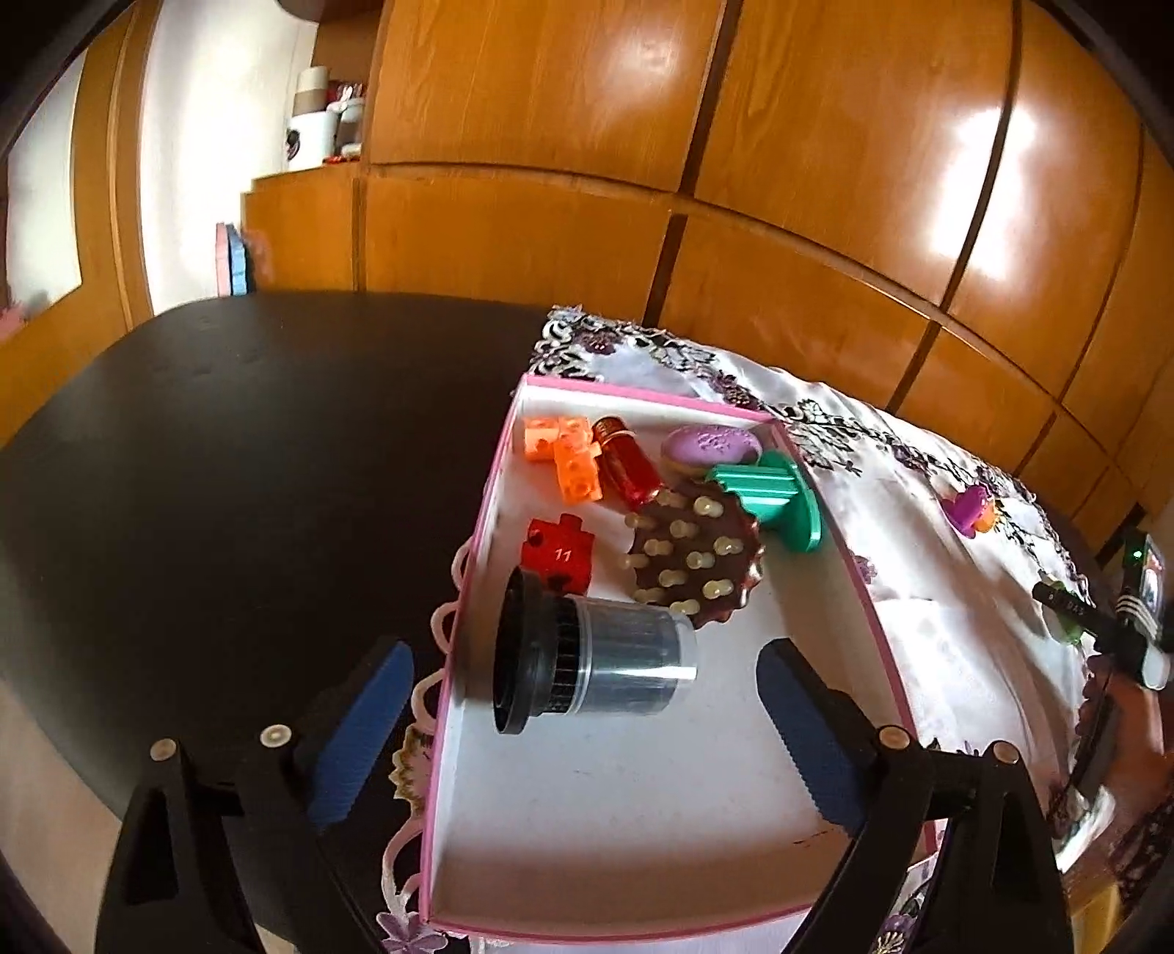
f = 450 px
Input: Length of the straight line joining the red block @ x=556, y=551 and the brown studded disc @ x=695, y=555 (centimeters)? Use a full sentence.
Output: Measured point to point, the red block @ x=556, y=551 and the brown studded disc @ x=695, y=555 are 6.2 centimeters apart.
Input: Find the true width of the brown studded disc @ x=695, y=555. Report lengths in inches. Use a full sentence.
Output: From the image, the width of the brown studded disc @ x=695, y=555 is estimated at 2.2 inches.
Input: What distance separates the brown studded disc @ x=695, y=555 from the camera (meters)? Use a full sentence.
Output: The brown studded disc @ x=695, y=555 is at a depth of 0.176 meters.
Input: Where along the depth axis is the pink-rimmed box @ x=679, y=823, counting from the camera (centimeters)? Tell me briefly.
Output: The pink-rimmed box @ x=679, y=823 sits 13.5 centimeters from the camera.
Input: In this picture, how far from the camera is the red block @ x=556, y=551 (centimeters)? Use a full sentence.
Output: The estimated depth of the red block @ x=556, y=551 from the camera is 20.1 centimeters.
